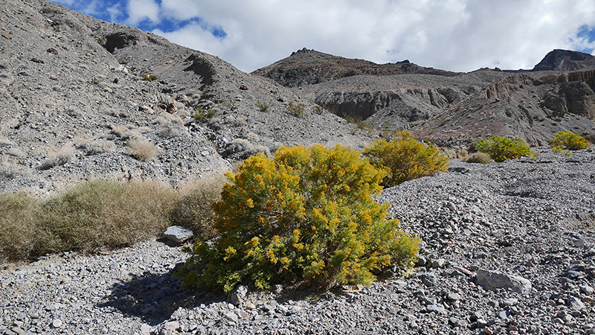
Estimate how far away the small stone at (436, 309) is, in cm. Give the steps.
Edges: (426, 307), (444, 309)
Real size ≈ 16.7 cm
Size in the image = √((444 − 426)² + (309 − 307)²) = 18 px
Focal length ≈ 300 px
Depth = focal length × real size / size in the image = 300 × 16.7 / 18 = 278.3 cm
